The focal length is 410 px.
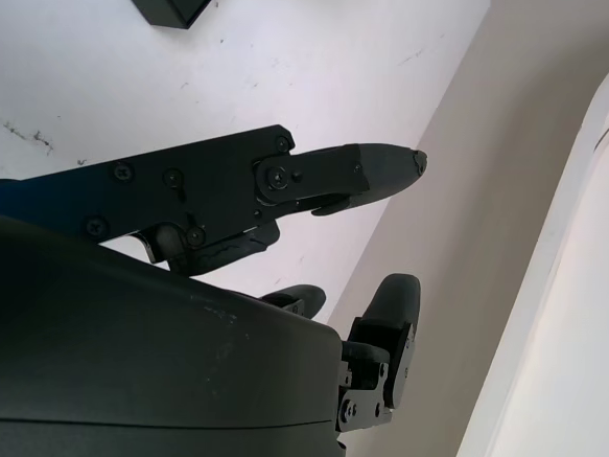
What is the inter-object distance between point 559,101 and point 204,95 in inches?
29.84

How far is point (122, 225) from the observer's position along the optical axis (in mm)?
75

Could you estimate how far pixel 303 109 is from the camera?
0.437m

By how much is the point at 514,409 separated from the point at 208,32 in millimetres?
685

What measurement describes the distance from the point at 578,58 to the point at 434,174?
0.388 metres

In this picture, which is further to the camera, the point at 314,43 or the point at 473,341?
the point at 473,341

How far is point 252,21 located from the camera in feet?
1.112

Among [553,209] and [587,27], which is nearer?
[553,209]

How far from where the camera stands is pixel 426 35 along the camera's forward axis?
626 millimetres

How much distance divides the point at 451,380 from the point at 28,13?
0.712m

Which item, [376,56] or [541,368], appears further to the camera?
[541,368]

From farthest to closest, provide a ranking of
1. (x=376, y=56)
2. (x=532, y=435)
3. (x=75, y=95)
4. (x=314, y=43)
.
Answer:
(x=532, y=435)
(x=376, y=56)
(x=314, y=43)
(x=75, y=95)

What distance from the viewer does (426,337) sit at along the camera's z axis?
27.82 inches

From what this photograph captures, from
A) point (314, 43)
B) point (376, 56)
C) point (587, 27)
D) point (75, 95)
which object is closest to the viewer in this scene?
point (75, 95)

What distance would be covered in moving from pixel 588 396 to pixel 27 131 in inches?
31.25

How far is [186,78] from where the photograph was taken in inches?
12.07

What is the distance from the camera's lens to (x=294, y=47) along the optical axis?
39.2 cm

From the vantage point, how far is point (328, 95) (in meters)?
0.466

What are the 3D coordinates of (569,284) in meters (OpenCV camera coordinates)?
(0.455, 0.097, 0.690)

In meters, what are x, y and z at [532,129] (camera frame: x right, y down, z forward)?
(0.443, -0.193, 0.784)

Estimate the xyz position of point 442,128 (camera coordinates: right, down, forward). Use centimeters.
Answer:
(26.5, -19.3, 78.1)

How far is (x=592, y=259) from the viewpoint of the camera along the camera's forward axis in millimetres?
698

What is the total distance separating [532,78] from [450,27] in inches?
9.17
